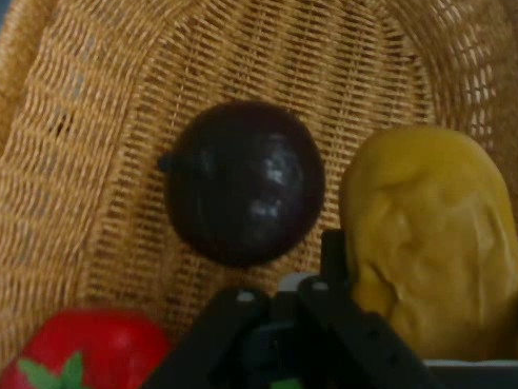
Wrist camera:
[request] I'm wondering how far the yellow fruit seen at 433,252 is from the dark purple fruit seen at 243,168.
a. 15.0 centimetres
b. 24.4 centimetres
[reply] a
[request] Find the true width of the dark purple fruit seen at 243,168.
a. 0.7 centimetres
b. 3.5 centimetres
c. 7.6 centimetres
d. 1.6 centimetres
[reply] c
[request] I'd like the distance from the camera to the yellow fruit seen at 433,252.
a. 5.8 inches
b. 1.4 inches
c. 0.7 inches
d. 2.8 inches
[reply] a
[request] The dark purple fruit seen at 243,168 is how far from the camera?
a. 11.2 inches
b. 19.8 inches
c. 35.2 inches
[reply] a
